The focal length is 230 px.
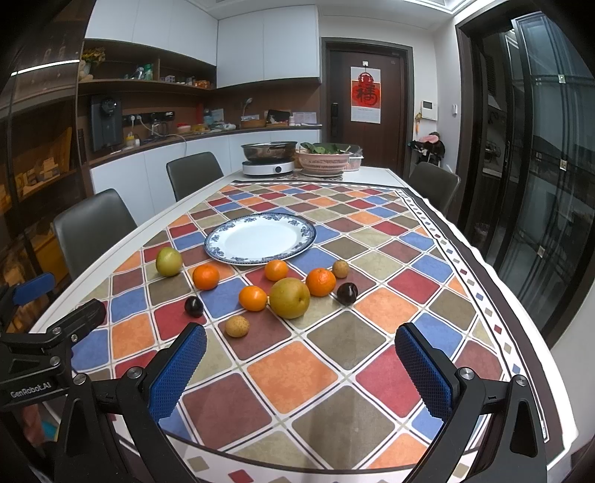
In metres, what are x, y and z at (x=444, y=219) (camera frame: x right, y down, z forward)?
(0.403, -0.104, 0.548)

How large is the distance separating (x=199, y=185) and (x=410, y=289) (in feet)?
3.463

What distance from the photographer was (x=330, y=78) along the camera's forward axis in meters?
1.909

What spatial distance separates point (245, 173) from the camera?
3.154ft

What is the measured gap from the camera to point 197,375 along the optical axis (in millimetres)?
196

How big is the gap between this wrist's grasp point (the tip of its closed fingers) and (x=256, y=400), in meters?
0.115

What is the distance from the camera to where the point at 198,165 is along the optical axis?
103.0 cm

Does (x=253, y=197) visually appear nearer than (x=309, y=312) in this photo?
No

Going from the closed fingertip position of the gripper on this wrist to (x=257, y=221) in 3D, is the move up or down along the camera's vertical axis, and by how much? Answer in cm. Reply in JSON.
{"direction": "up", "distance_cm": 11.3}

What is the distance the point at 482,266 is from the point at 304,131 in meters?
1.948

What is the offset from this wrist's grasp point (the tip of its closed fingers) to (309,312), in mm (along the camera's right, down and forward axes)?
(10, 33, 148)

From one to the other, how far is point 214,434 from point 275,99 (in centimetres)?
251.7

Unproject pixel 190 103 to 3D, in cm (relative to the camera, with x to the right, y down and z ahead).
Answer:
(-111.9, -154.1, 174.3)

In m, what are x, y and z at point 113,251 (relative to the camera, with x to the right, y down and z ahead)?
(-0.456, -0.011, 0.423)

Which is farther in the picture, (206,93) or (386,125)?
(386,125)

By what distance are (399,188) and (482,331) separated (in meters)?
0.716

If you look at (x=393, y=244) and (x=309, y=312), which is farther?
(x=393, y=244)

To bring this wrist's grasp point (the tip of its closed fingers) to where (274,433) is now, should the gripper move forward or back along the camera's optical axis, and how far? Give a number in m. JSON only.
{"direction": "forward", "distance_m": 0.020}

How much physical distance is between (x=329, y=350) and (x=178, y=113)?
2313 millimetres

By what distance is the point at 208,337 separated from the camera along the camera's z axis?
0.789 feet

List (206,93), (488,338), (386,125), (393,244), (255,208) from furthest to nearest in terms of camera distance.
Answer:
(386,125)
(206,93)
(255,208)
(393,244)
(488,338)

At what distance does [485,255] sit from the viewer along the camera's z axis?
1356mm

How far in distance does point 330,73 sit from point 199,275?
2.573 m

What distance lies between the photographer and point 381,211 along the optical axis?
0.579 metres

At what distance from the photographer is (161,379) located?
62 mm

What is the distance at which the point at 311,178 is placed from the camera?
920 mm

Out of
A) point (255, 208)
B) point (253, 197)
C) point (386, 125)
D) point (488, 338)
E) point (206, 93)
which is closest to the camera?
point (488, 338)
